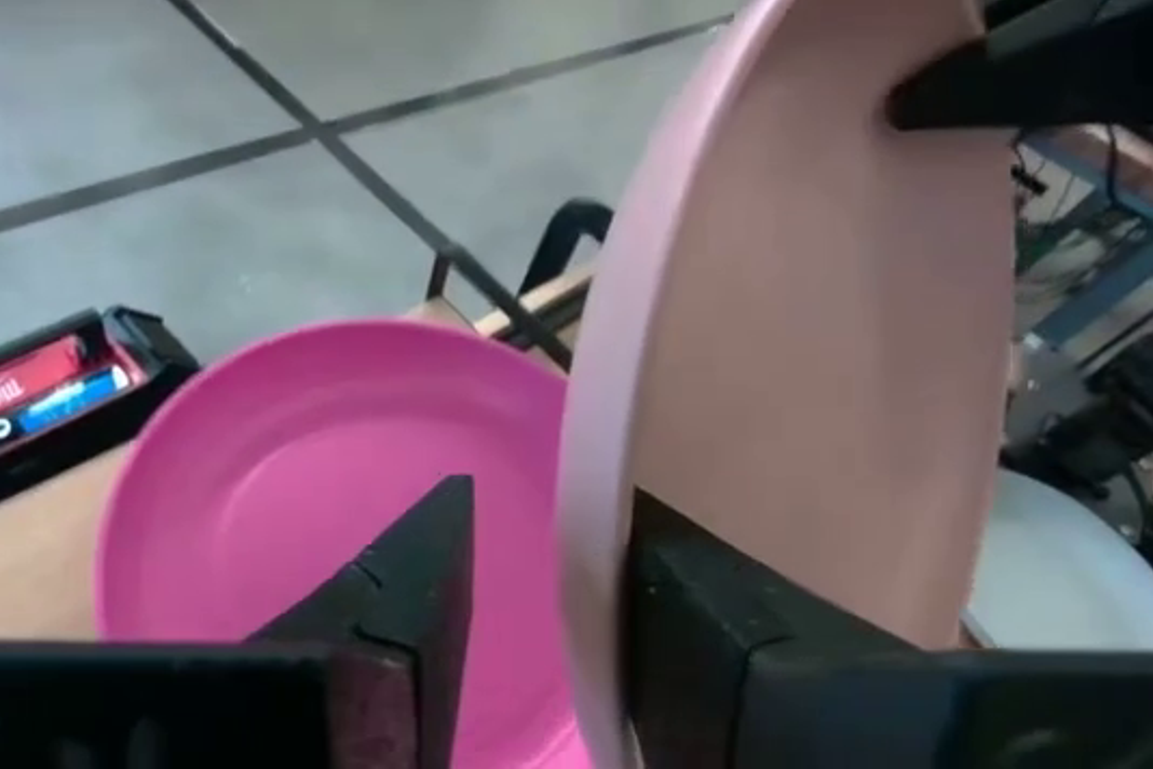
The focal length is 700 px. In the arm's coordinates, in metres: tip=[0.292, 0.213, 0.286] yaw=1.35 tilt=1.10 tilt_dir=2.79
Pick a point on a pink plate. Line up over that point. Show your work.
Pink plate: at (314, 433)
Going straight down, the gripper lands at: (544, 508)
Offset right in the picture ≈ -0.045 m
Offset up in the picture ≈ 0.114 m
Picture right, in the arm's axes = (cos(yaw), sin(yaw)) = (cos(1.35), sin(1.35)) = (0.219, 0.976)
Picture up, in the arm's axes = (-sin(yaw), cos(yaw)) = (-0.976, 0.219)
Move = offset right × picture right + offset up × picture up = -0.045 × (0.219, 0.976) + 0.114 × (-0.976, 0.219) = (-0.121, -0.019) m
New position = tip + move = (0.292, 0.213) + (-0.121, -0.019) = (0.171, 0.194) m
Distance to move = √((-0.121)² + (-0.019)²) = 0.122 m
Lined up to begin with (within 0.02 m)? 0.122 ≥ 0.02, so no
